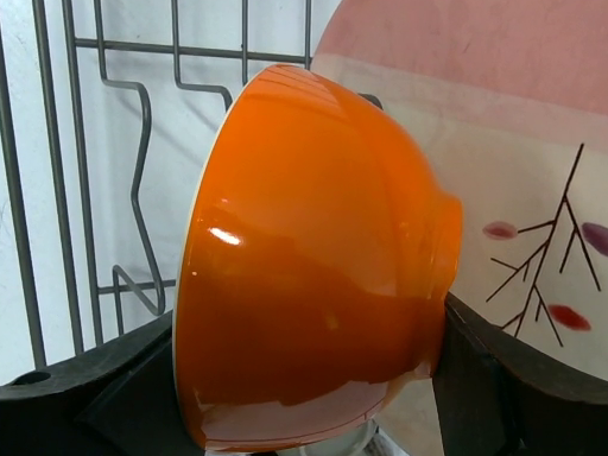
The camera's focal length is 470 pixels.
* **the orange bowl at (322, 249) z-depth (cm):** 9.7
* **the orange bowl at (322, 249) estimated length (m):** 0.090
